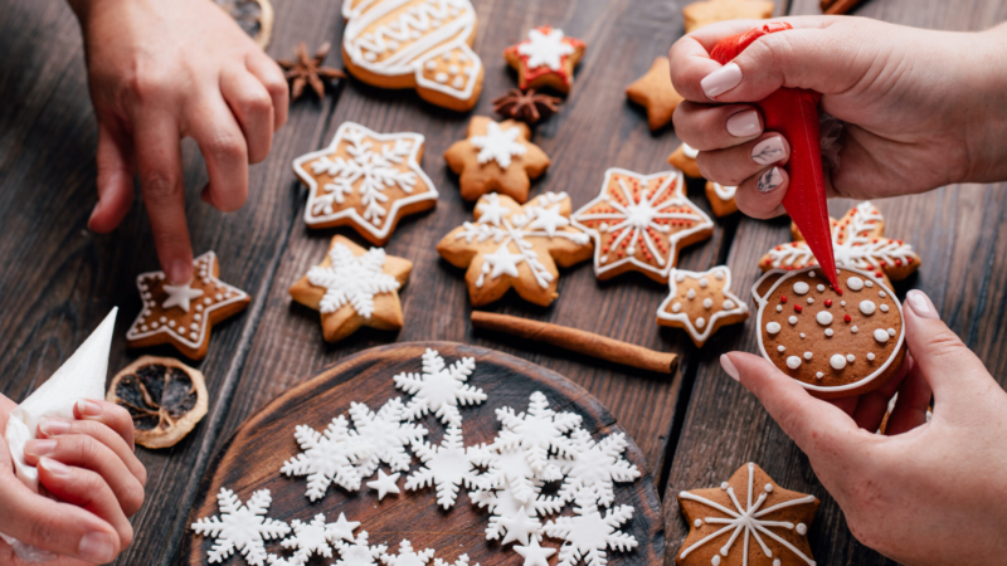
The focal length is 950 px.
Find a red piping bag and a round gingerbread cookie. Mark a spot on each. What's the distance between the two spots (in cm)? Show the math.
Red piping bag: at (803, 150), depth ≈ 36.2 cm
Round gingerbread cookie: at (830, 330), depth ≈ 36.9 cm
Difference across the image ≈ 7.0 cm
Depth difference = 36.9 - 36.2 = 0.7 cm
Total distance = √(difference across the image² + depth difference²) = √(7.0² + 0.7²) = 7.0 cm
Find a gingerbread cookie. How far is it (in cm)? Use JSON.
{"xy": [516, 247], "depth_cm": 43.4}
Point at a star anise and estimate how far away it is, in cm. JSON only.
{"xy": [309, 71], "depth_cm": 48.1}
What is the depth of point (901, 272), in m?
0.421
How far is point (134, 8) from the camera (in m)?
0.418
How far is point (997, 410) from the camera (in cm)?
33.4
